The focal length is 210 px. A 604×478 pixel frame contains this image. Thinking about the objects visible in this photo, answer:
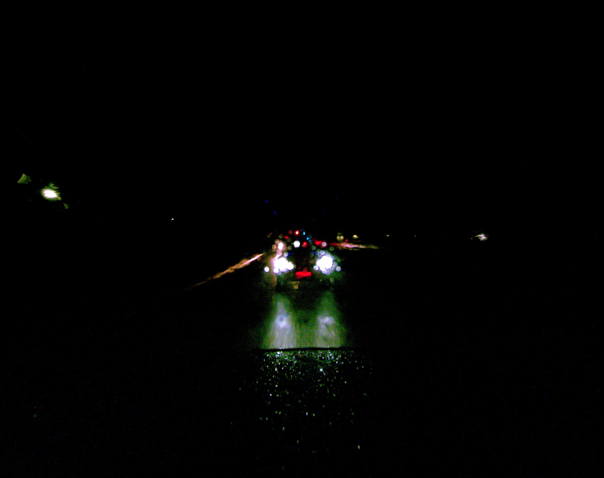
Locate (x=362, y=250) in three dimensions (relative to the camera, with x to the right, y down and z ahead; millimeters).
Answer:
(7656, 1118, 27535)

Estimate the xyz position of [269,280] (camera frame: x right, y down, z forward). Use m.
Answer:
(-1.45, 1.67, 9.05)

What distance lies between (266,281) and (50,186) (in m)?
61.5

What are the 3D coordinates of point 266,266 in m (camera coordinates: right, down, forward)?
(-2.45, 1.67, 14.11)

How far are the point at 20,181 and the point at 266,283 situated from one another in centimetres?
3967

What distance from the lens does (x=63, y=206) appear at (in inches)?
1675

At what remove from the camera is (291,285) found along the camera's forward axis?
22.1 ft

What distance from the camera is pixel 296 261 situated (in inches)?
279

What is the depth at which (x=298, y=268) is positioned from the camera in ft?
22.3

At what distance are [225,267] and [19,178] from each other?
113 feet

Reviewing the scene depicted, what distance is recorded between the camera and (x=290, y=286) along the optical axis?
699cm

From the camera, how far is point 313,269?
7.46 m

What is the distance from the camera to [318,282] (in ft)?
27.2

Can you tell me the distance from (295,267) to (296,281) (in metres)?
0.44

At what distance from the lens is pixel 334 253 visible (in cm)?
2448

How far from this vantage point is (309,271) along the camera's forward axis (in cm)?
698
